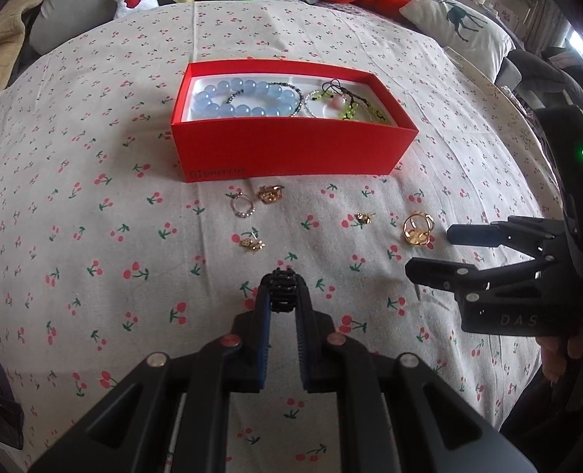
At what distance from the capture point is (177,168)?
0.163 metres

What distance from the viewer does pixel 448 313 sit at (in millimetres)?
148

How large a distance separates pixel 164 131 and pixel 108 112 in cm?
9.2

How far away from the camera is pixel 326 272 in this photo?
156mm

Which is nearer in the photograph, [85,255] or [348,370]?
[348,370]

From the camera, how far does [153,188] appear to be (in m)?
0.151

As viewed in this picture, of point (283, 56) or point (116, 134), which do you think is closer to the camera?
point (116, 134)

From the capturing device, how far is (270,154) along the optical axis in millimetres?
156

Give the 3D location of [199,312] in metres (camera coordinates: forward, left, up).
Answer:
(0.126, 0.053, -0.044)

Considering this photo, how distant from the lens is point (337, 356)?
0.071 meters

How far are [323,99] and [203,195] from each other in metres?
0.129

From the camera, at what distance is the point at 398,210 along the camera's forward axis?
0.190m

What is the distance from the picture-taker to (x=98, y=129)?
0.533ft

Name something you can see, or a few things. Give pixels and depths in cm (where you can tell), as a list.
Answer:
- silver ring [243, 207]
- blue bead bracelet [237, 98]
- small black clip [283, 285]: 11.5 cm
- red box [292, 157]: 16.4 cm
- gold earring [252, 244]: 15.4 cm
- gold stud [364, 217]: 17.8 cm

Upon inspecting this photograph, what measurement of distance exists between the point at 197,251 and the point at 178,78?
20.7cm

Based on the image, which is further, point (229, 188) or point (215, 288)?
point (229, 188)

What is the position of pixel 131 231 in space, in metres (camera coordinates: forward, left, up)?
(0.135, 0.106, 0.003)

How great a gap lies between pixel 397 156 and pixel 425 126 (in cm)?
13.8
